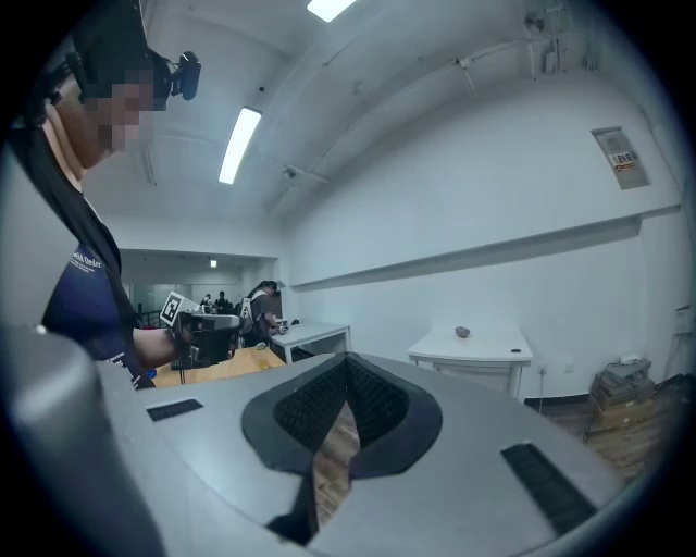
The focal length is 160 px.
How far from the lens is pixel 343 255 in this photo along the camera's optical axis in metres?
2.334

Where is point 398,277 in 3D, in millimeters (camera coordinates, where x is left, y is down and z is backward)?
(-617, 25, -1916)

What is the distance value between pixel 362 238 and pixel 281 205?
2259mm

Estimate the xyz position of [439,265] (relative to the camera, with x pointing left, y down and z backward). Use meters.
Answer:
(-0.963, -0.103, -1.569)

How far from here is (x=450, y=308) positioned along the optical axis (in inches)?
58.29

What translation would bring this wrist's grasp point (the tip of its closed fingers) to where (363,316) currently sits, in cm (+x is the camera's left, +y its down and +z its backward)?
(-24.3, 52.0, -218.2)

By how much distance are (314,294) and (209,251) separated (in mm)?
2237

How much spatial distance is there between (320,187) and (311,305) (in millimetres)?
2278

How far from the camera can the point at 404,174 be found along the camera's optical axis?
1.643m

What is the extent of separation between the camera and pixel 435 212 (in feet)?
4.678

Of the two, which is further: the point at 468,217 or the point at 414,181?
the point at 414,181

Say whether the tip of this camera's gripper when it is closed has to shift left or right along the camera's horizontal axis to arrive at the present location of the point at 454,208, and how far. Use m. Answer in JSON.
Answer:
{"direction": "right", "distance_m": 0.996}

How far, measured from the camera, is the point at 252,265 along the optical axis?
6126 mm

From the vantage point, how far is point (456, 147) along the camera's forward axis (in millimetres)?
1205

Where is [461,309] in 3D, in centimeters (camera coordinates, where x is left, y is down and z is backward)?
(-112.3, 33.0, -140.3)

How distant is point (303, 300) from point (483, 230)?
3.260m

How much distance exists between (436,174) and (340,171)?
157.3 centimetres

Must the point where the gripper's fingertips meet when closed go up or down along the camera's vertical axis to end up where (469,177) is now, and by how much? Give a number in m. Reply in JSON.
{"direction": "up", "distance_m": 0.955}

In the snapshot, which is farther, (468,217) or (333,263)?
(333,263)

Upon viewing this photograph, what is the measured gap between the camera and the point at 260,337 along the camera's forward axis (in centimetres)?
190.4

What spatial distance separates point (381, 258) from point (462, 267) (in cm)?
87.9

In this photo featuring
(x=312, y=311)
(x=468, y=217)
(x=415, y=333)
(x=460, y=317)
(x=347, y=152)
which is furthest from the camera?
(x=312, y=311)

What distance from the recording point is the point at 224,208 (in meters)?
2.827

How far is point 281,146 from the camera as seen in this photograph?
6.175 ft

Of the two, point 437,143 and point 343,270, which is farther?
point 343,270

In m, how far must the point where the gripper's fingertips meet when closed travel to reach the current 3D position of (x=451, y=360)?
1.177

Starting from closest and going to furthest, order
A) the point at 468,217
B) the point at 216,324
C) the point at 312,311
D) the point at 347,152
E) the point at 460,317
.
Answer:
the point at 216,324, the point at 468,217, the point at 460,317, the point at 347,152, the point at 312,311
